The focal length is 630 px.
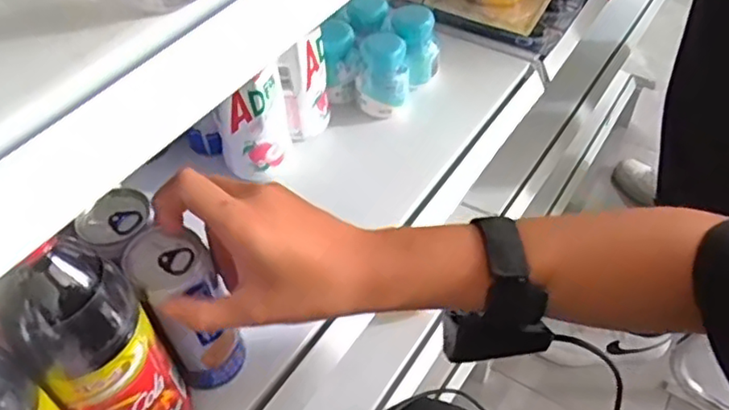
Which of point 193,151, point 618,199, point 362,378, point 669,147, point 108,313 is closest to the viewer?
point 108,313

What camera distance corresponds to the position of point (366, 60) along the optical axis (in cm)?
62.6

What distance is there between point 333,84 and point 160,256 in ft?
1.05

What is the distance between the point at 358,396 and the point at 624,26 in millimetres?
1246

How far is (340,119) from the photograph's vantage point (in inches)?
25.91

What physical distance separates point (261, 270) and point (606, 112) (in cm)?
128.4

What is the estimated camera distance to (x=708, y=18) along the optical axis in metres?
0.82

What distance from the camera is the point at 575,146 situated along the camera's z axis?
1.33 metres

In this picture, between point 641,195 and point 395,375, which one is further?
point 641,195

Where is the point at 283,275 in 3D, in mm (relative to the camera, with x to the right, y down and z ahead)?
(-46, 40, 355)

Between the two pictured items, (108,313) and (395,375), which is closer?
(108,313)

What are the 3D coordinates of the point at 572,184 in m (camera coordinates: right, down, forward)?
(0.503, -0.051, 1.513)

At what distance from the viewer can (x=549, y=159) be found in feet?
3.96

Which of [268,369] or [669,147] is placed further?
[669,147]

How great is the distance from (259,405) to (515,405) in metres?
0.84

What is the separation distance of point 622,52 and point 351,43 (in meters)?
0.75

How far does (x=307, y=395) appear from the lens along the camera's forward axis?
2.472 ft

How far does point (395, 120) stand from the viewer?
65.2 cm

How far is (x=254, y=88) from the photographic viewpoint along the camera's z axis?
52.8cm

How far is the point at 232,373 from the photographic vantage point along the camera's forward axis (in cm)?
46.1

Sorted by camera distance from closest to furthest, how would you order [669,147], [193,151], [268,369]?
[268,369]
[193,151]
[669,147]

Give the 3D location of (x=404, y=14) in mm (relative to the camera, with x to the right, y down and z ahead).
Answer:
(43, -201, 662)

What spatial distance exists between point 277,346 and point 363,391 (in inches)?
11.99
